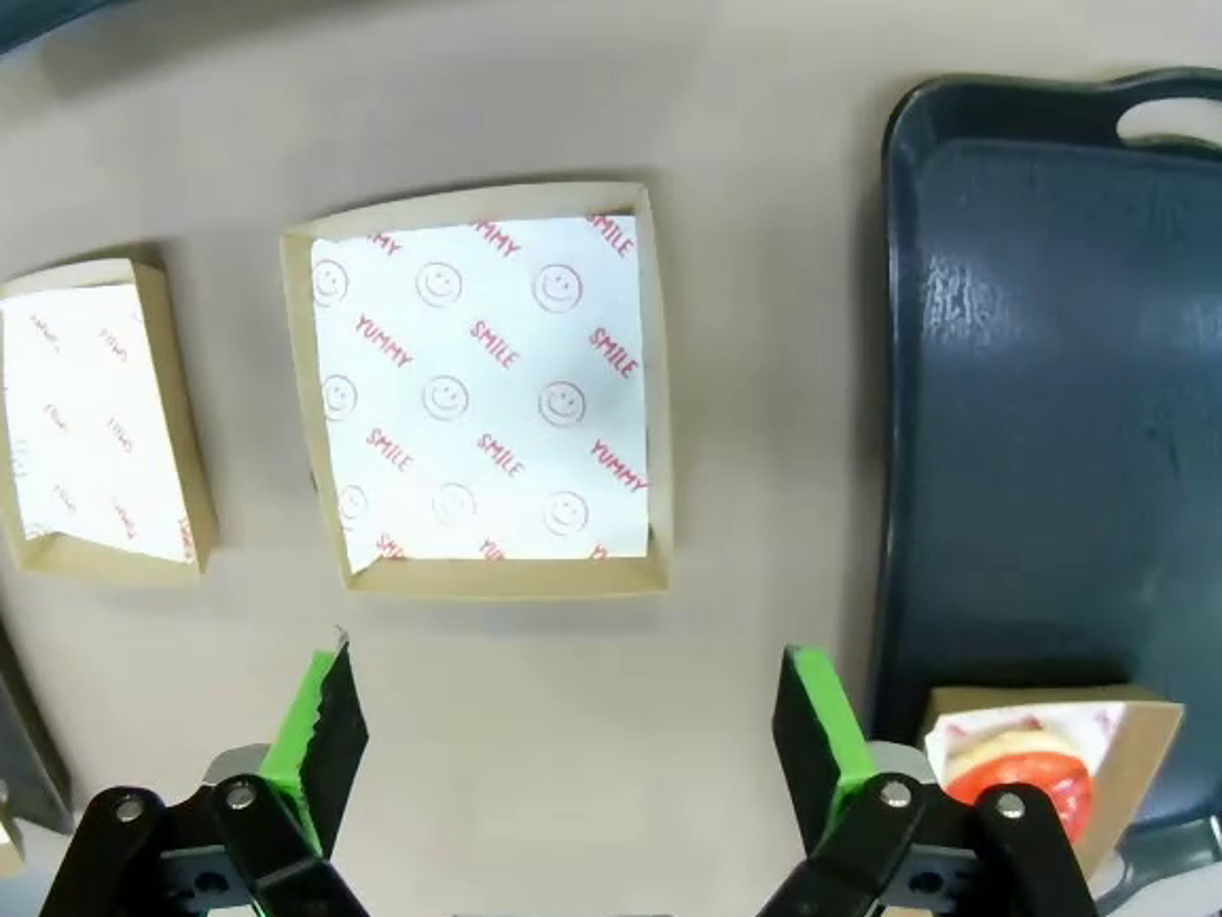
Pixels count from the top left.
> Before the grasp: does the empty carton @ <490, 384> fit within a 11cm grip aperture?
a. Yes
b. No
b. No
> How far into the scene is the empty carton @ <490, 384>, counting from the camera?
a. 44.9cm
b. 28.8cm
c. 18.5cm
b. 28.8cm
